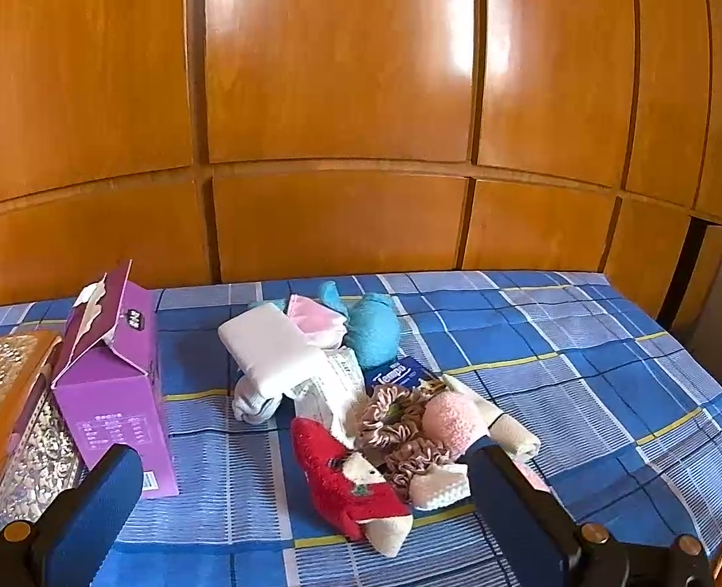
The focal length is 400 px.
- point (168, 196) vs the pink fuzzy sock at (450, 417) closest: The pink fuzzy sock at (450, 417)
- the white folded cloth at (268, 349) to the teal plush at (372, 326) straight line: 10.8 cm
- the ruffled scrunchie at (395, 427) to the pink fuzzy sock at (450, 417) straight line: 4.3 cm
- point (522, 182) range from camera: 60.0 cm
